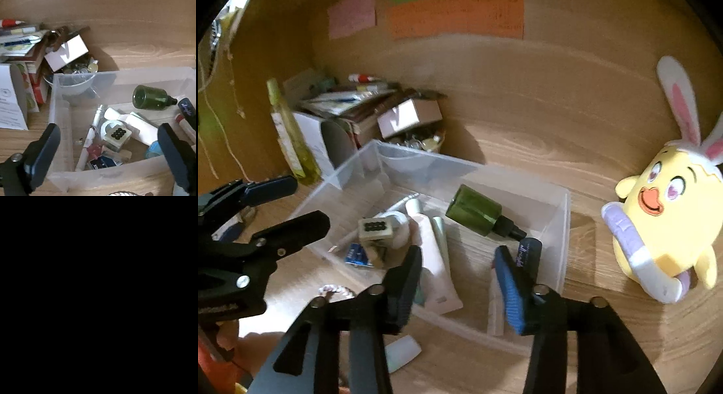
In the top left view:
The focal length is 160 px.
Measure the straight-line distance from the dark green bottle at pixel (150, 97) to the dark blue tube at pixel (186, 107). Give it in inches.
approx 3.1 inches
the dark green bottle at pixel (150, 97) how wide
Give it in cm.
About 4.0 centimetres, judging by the image.
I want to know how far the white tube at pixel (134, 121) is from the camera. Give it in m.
Roughly 0.242 metres.
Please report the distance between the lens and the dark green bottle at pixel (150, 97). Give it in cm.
Looks like 25.8 centimetres.
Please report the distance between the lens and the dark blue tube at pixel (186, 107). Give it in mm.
Roughly 268 millimetres from the viewpoint.
